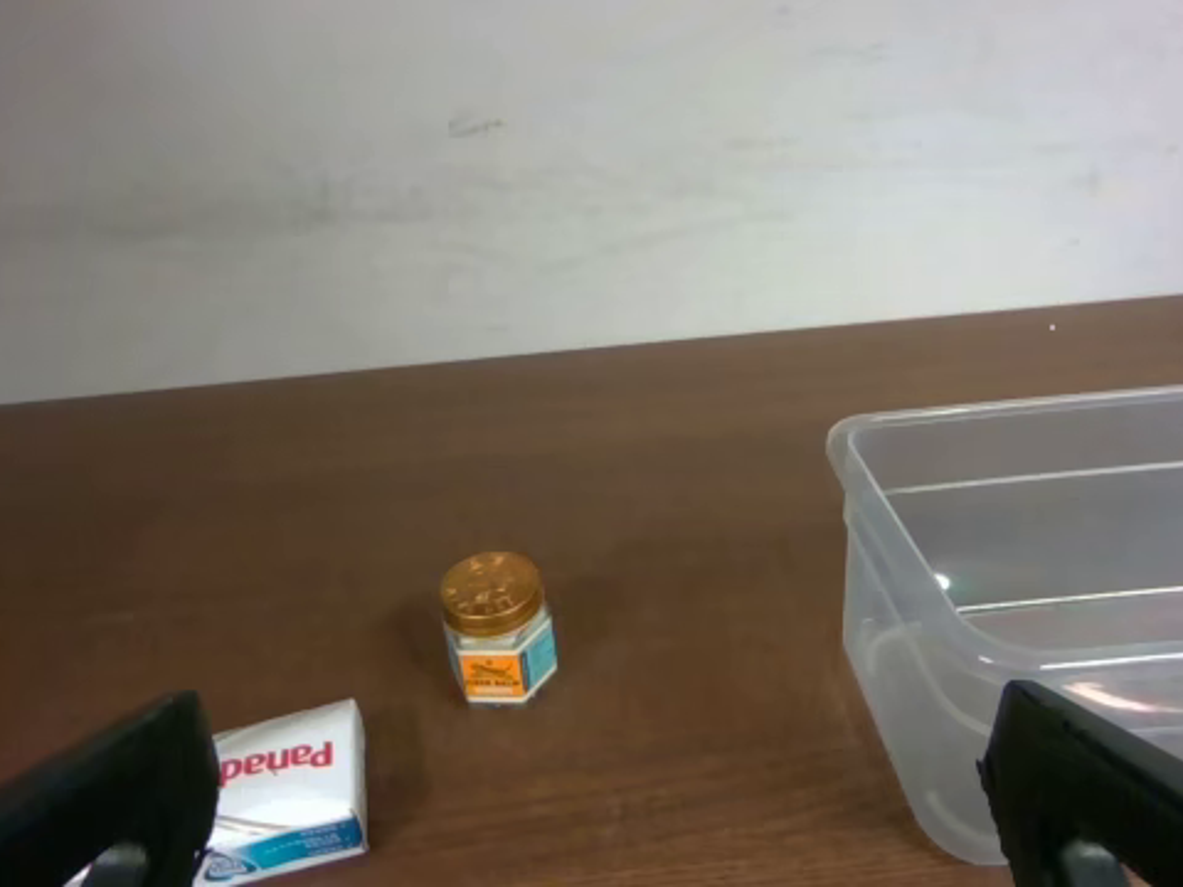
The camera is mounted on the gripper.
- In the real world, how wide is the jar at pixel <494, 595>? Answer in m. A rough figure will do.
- Around 0.04 meters.
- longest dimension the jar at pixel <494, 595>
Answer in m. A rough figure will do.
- Around 0.06 meters.
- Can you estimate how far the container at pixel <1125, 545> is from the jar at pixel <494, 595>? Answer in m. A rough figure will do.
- Around 0.26 meters.
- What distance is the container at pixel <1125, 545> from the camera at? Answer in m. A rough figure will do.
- Around 0.33 meters.
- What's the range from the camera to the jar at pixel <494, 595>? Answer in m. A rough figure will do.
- Around 0.30 meters.
